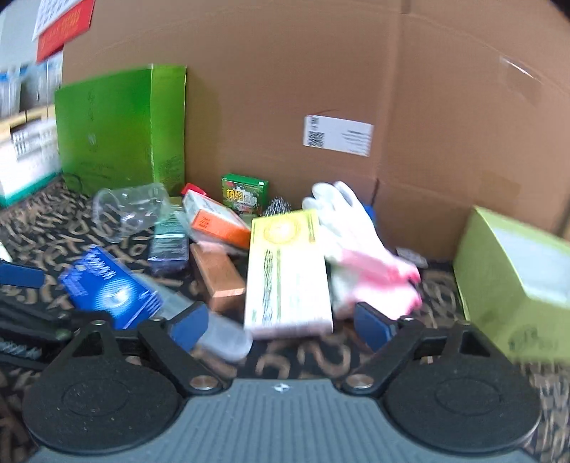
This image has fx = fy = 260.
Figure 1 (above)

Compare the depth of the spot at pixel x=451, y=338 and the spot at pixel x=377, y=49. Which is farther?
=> The spot at pixel x=377, y=49
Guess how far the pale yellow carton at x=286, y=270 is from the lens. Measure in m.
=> 0.214 m
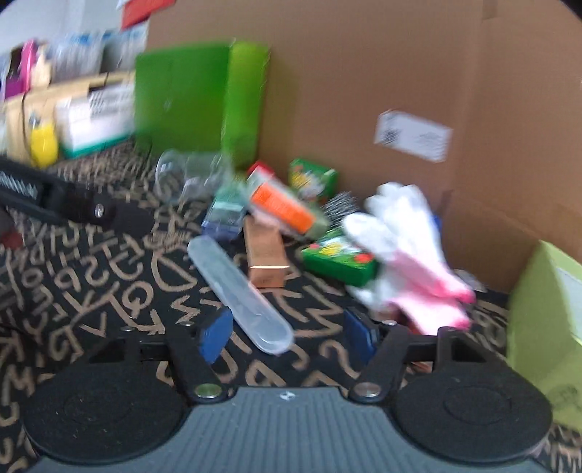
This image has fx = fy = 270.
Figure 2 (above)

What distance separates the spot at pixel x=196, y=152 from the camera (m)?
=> 0.369 m
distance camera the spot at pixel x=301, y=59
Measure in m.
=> 0.287 m
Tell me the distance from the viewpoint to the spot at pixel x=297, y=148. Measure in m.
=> 0.353 m
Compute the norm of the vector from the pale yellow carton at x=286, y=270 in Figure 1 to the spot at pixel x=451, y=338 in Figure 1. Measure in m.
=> 0.152 m
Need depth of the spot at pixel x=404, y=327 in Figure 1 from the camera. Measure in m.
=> 0.083 m
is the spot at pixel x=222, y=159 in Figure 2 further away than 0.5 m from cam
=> No
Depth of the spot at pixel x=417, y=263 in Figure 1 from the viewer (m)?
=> 0.291 m
